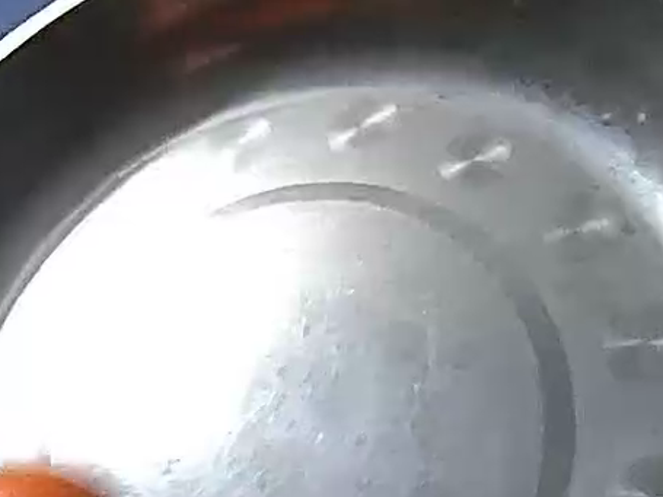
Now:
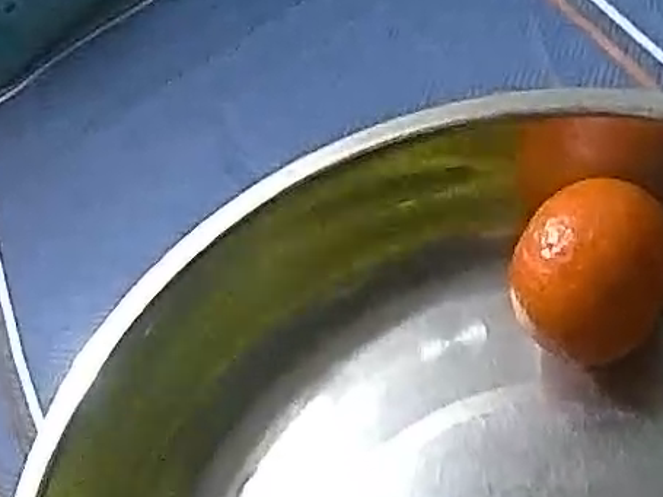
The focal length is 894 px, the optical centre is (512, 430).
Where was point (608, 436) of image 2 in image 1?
[371, 235]
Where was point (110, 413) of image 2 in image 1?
out of view
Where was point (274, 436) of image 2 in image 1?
[64, 234]
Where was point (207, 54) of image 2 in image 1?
out of view
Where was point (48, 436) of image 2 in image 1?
out of view
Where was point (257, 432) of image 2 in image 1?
[49, 230]
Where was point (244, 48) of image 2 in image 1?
out of view
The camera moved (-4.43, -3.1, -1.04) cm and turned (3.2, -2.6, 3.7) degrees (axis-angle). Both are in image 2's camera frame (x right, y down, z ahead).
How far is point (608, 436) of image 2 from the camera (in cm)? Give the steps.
In image 1: (371, 235)
Lens distortion: small
Corrected for the turn = (371, 235) rotated by (-3.2, 2.6, -3.7) degrees = (403, 296)
Disparity in x = 403 − 608 = -205 px
Pixels from centre = 403 − 512 = -109 px
Depth = (focal length × move right − pixels from centre × move ahead) / disparity = (894 × (-4.43) − (-109) × (-1.04)) / (-205) = (-3960.42 − 113.36) / (-205) = -4073.78 / (-205) = 19.9 cm
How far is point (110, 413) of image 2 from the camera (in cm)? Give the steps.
In image 1: out of view, so can't triangulate
Depth ≈ 19.3 cm
